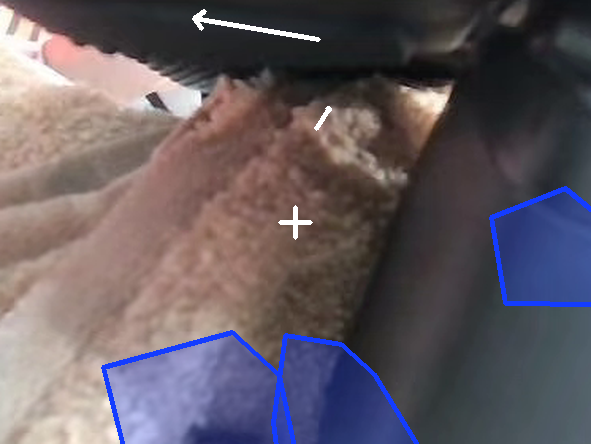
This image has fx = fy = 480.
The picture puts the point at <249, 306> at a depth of 69 millimeters.
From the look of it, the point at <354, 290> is 74 millimeters from the camera.
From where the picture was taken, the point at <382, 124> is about 71 millimeters away.
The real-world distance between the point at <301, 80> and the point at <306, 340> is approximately 39 millimeters.
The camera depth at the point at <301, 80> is 71 millimeters.
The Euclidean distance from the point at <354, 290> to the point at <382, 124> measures 26 millimeters.
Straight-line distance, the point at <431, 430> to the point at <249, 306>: 30 millimeters.
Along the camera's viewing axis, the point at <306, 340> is 73 millimeters out.
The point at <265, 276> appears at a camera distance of 69 millimeters.
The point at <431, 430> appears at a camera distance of 62 millimeters.
